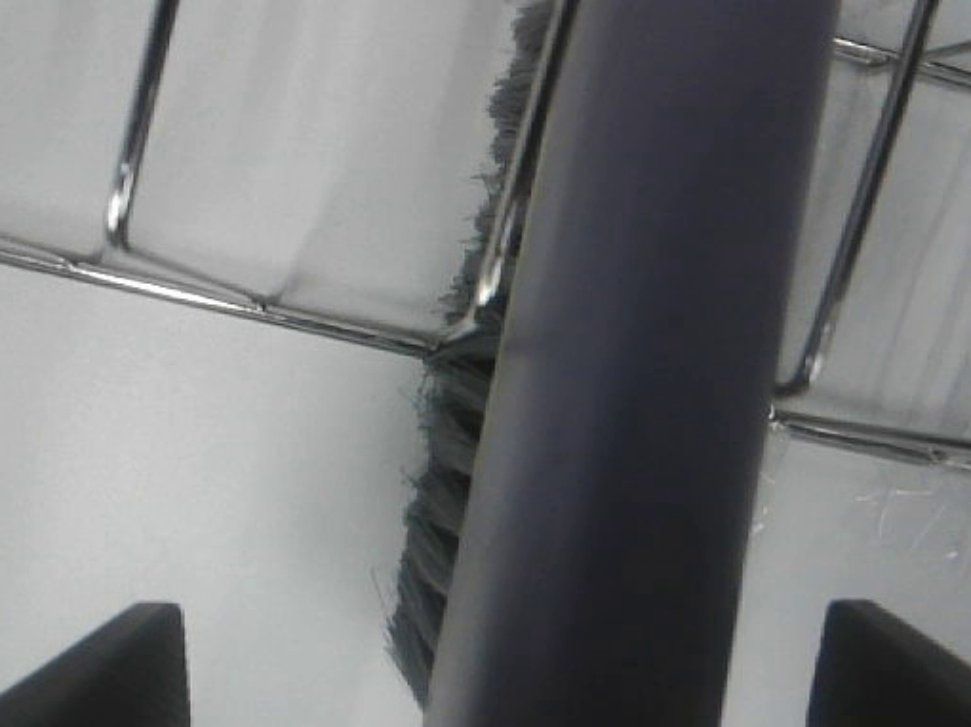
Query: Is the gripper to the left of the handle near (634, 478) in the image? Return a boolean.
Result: true
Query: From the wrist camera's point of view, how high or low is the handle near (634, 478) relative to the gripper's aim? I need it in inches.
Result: up 1.4in
